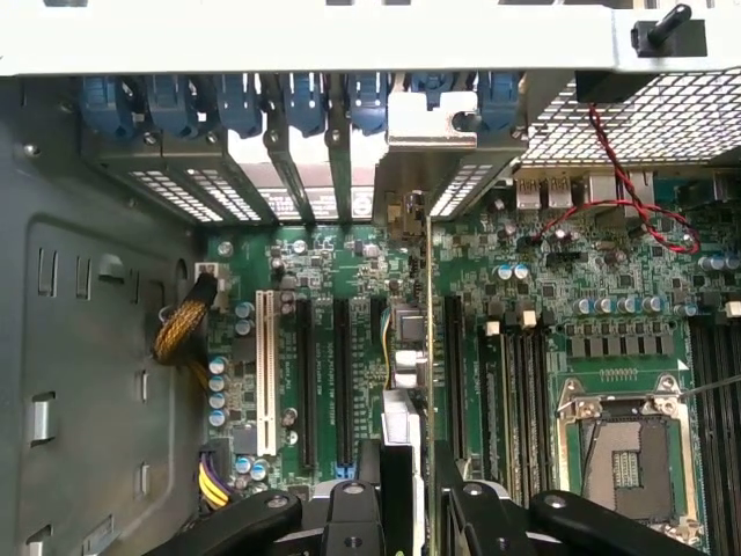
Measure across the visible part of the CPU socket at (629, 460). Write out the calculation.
True size ≈ 7.6 cm
Edges: (558, 464), (691, 458)
Size in the image = √((691 - 558)² + (464 - 458)²) = 133 px
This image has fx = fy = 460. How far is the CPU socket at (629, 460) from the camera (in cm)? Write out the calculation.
Depth = focal length × true size / size in the image = 460 × 7.6 / 133 = 26.3 cm
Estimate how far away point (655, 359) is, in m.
0.258
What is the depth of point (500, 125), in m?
0.147
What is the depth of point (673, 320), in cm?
26.0
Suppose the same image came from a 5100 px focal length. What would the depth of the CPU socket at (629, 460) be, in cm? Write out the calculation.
Depth = focal length × true size / size in the image = 5100 × 7.6 / 133 = 291.4 cm
